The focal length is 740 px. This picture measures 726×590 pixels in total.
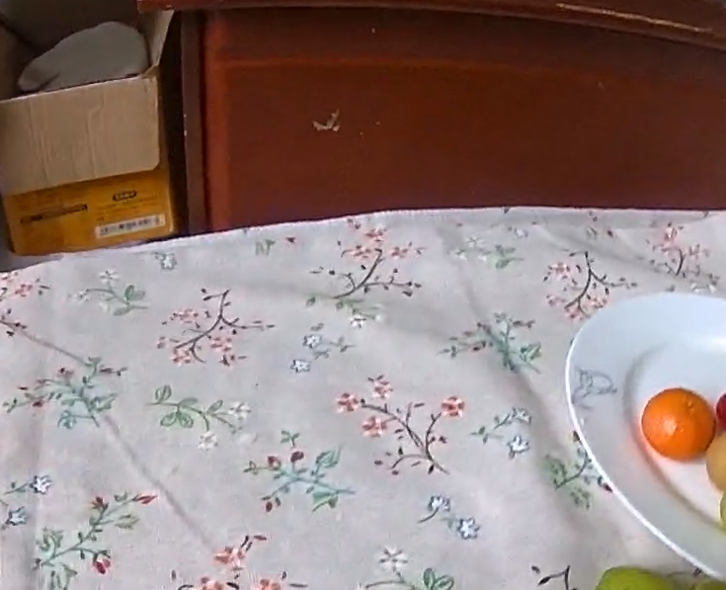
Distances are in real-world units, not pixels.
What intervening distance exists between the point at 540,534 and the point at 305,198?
0.761 feet

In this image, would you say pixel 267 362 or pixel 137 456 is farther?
pixel 267 362

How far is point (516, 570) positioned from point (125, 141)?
38.7 centimetres

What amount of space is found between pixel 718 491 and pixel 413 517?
0.132 metres

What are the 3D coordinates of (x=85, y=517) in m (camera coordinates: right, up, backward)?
(-0.105, -0.080, -0.254)

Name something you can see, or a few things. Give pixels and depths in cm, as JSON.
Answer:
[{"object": "dark wooden cabinet", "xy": [473, 94], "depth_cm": 39.6}, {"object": "cardboard box", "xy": [77, 153], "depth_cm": 48.5}, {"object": "white plate", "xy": [671, 330], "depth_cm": 36.5}]

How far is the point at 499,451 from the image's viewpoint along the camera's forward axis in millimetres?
295

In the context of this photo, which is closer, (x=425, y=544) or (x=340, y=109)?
(x=425, y=544)

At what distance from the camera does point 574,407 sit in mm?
300

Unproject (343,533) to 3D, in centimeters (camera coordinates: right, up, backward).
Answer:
(-0.7, -8.6, -25.9)

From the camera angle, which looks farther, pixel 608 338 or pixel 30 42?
pixel 30 42

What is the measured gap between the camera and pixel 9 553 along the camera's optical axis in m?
0.235

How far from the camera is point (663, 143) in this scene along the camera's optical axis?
0.438 meters

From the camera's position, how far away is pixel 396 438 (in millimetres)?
301

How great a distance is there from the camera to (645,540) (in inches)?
10.44

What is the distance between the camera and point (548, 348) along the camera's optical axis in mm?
359

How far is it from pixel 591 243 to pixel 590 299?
0.058 meters

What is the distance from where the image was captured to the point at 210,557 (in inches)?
9.69
